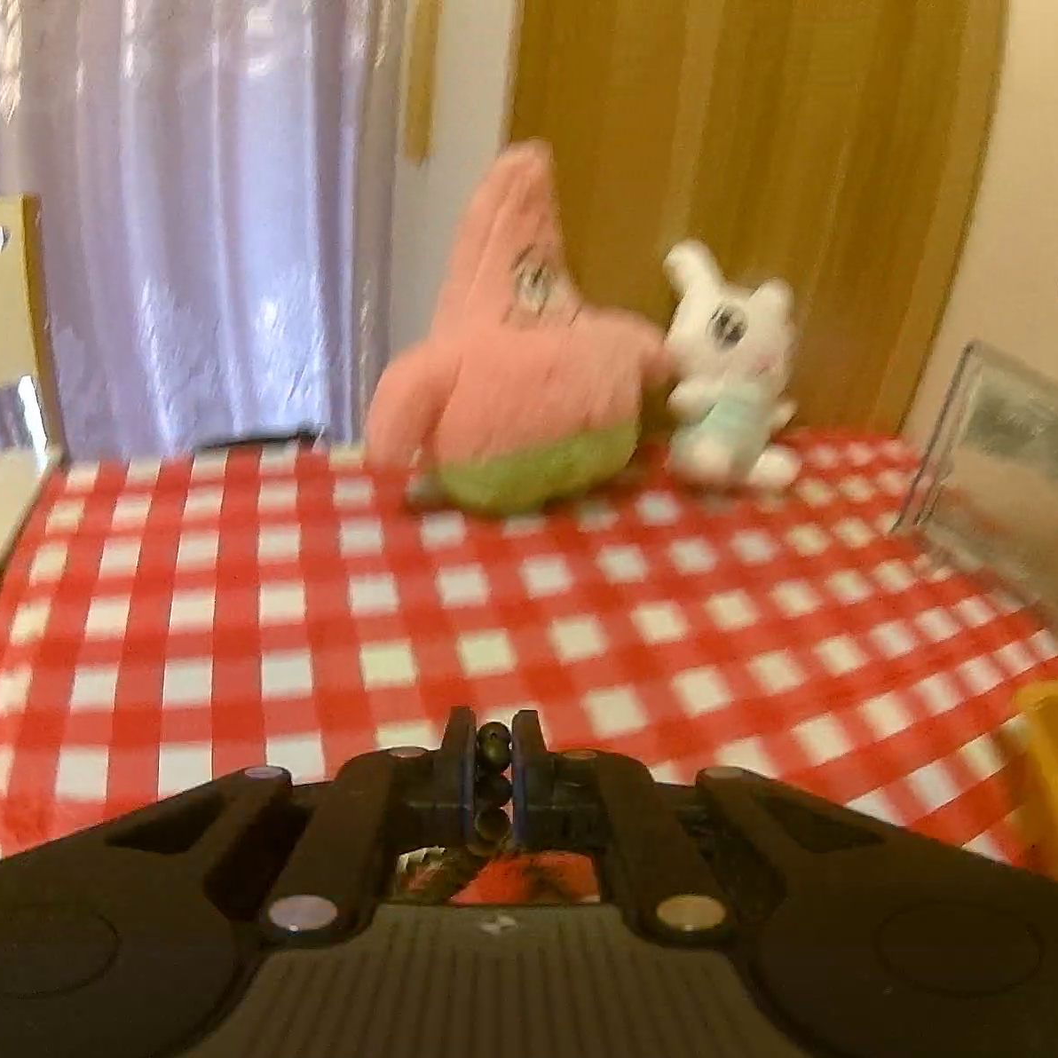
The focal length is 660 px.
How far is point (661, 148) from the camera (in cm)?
41.4
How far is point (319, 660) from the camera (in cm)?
34.2
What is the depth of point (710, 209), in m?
0.45
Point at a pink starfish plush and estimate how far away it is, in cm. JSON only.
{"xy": [517, 402], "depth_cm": 38.8}
